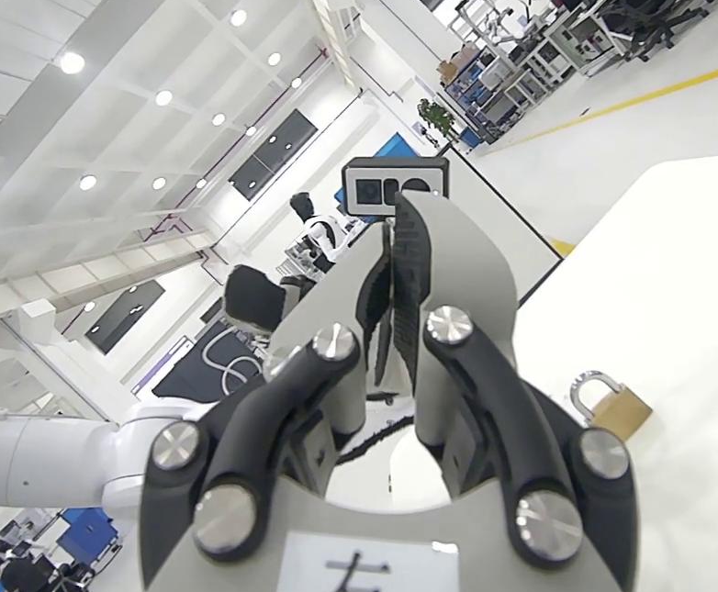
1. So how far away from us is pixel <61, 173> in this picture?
4.54 m
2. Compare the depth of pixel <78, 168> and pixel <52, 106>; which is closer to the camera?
pixel <52, 106>
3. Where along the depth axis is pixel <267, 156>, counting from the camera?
6.48 m
